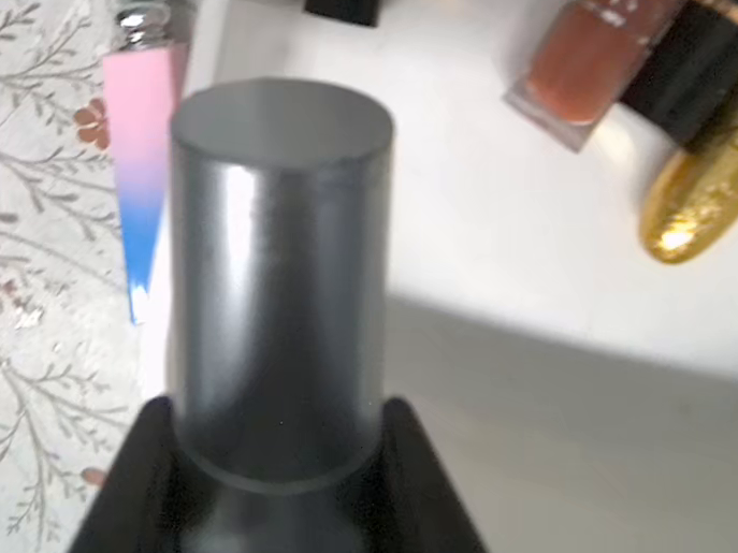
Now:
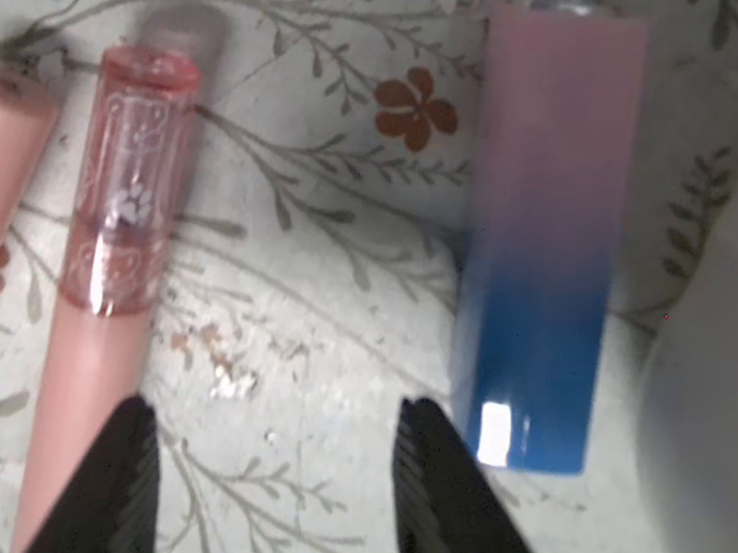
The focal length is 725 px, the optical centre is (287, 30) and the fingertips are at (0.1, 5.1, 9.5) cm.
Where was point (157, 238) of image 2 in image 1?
out of view
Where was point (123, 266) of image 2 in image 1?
out of view
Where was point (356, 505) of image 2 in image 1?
[116, 384]
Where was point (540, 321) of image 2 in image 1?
[136, 230]
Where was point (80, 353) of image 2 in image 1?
out of view
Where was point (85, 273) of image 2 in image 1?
out of view
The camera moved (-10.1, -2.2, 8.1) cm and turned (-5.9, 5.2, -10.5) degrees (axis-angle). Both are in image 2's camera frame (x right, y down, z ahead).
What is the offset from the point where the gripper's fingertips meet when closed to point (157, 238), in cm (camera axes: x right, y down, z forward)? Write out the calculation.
Same point in image 1: out of view, so can't triangulate
Depth ≈ 12.4 cm
Right of the camera ≈ -2.2 cm
Down from the camera ≈ 3.3 cm
Offset = (right, down, depth) − fingertips = (-2.2, 3.3, 12.4) − (0.1, 5.1, 9.5) = (-2.3, -1.8, 2.9) cm
Is that point where the fingertips would close? no
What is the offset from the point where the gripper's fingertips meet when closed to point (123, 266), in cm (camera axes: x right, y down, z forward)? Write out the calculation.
Same point in image 1: out of view, so can't triangulate
Depth ≈ 12.1 cm
Right of the camera ≈ -2.7 cm
Down from the camera ≈ 3.7 cm
Offset = (right, down, depth) − fingertips = (-2.7, 3.7, 12.1) − (0.1, 5.1, 9.5) = (-2.8, -1.4, 2.6) cm
Is that point where the fingertips would close? no
